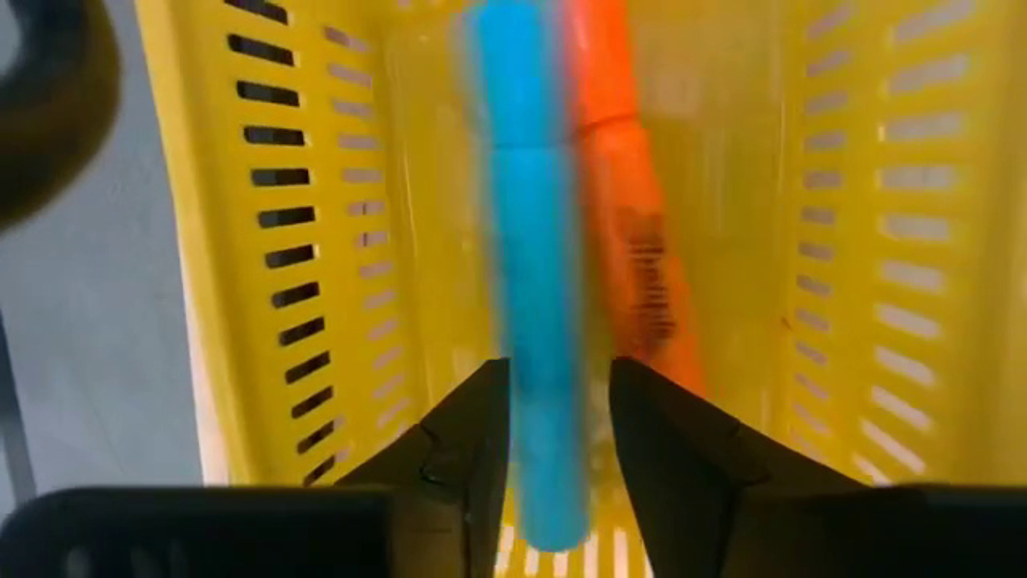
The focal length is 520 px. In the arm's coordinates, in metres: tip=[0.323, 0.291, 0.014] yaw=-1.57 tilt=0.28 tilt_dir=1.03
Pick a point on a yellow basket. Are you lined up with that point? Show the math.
Yellow basket: at (289, 241)
Where the gripper would land: (564, 384)
Gap right in the image ≈ -0.042 m
Gap up in the image ≈ 0.032 m
Image right, in the arm's axes = (cos(yaw), sin(yaw)) = (cos(-1.57), sin(-1.57)) = (0.001, -1.000)
Image up, in the arm's axes = (-sin(yaw), cos(yaw)) = (1.000, 0.001)
Move = gap right × image right + gap up × image up = -0.042 × (0.001, -1.000) + 0.032 × (1.000, 0.001) = (0.032, 0.042) m
Target = tip + move = (0.323, 0.291) + (0.032, 0.042) = (0.355, 0.333) m
Distance to move = √(0.032² + 0.042²) = 0.053 m
Lined up (within 0.02 m)? 0.053 ≥ 0.02, so no
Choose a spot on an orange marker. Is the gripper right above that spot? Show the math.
Orange marker: at (618, 209)
Where the gripper would land: (564, 384)
Gap right in the image ≈ 0.010 m
Gap up in the image ≈ 0.037 m
Image right, in the arm's axes = (cos(yaw), sin(yaw)) = (cos(-1.57), sin(-1.57)) = (0.001, -1.000)
Image up, in the arm's axes = (-sin(yaw), cos(yaw)) = (1.000, 0.001)
Move = gap right × image right + gap up × image up = 0.010 × (0.001, -1.000) + 0.037 × (1.000, 0.001) = (0.037, -0.010) m
Target = tip + move = (0.323, 0.291) + (0.037, -0.010) = (0.360, 0.281) m
Distance to move = √(0.037² + (-0.010)²) = 0.038 m
Lined up (within 0.02 m)? 0.038 ≥ 0.02, so no
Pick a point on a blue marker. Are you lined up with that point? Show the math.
Blue marker: at (530, 256)
Where the gripper would land: (564, 384)
Gap right in the image ≈ -0.005 m
Gap up in the image ≈ 0.029 m
Image right, in the arm's axes = (cos(yaw), sin(yaw)) = (cos(-1.57), sin(-1.57)) = (0.001, -1.000)
Image up, in the arm's axes = (-sin(yaw), cos(yaw)) = (1.000, 0.001)
Move = gap right × image right + gap up × image up = -0.005 × (0.001, -1.000) + 0.029 × (1.000, 0.001) = (0.029, 0.005) m
Target = tip + move = (0.323, 0.291) + (0.029, 0.005) = (0.352, 0.296) m
Distance to move = √(0.029² + 0.005²) = 0.029 m
Lined up (within 0.02 m)? 0.029 ≥ 0.02, so no
